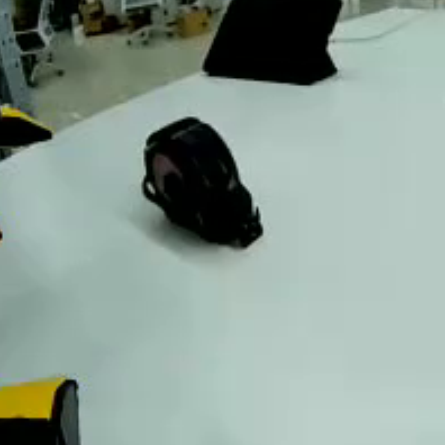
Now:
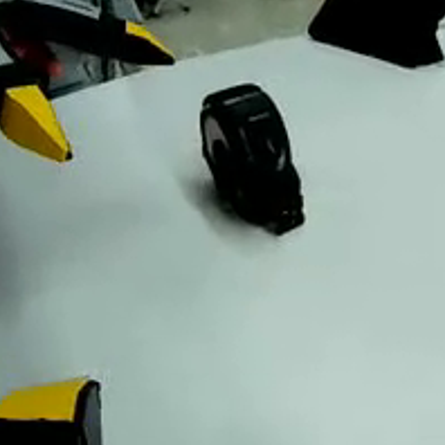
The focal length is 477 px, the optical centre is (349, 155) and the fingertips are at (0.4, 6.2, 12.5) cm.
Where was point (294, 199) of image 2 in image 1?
[250, 213]
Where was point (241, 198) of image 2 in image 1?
[202, 222]
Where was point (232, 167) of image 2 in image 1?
[187, 195]
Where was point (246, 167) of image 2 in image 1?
[202, 192]
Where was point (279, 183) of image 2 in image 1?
[233, 201]
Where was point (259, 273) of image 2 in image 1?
[230, 288]
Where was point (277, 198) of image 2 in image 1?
[235, 215]
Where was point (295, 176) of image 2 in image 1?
[246, 193]
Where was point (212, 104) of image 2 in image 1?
[158, 141]
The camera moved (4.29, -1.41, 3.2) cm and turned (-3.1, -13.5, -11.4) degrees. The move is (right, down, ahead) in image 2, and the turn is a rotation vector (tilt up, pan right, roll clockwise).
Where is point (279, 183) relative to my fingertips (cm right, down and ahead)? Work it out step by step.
In image 1: (233, 201)
Lens distortion: small
With the camera's turn undone = (233, 201) rotated by (3.1, 13.5, 11.4) degrees = (343, 162)
Parallax in x = 343 - 279 = 64 px
Pixels from centre = 343 - 349 = -6 px
Depth = (focal length × move right - pixels from centre × move ahead) / parallax = (477 × 4.29 - (-6) × 3.2) / 64 = (2046.33 - (-19.2)) / 64 = 2065.53 / 64 = 32.3 cm
Right of the camera = (x - centre x) × depth / focal length = (279 - 349) × 32.3 / 477 = -4.7 cm
Down from the camera = (y - centre y) × depth / focal length = (183 - 155) × 32.3 / 477 = 1.9 cm
Offset = (right, down, depth) - fingertips = (-4.7, 1.9, 32.3) - (0.4, 6.2, 12.5) = (-5.1, -4.3, 19.8) cm
Between the fingers? no
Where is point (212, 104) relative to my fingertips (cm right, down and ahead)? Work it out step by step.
In image 1: (158, 141)
Lens distortion: too large to triangulate
Depth ≈ 33.4 cm
Right of the camera ≈ -9.9 cm
Down from the camera ≈ -3.7 cm
Offset = (right, down, depth) - fingertips = (-9.9, -3.7, 33.4) - (0.4, 6.2, 12.5) = (-10.3, -9.9, 20.9) cm
Between the fingers? no
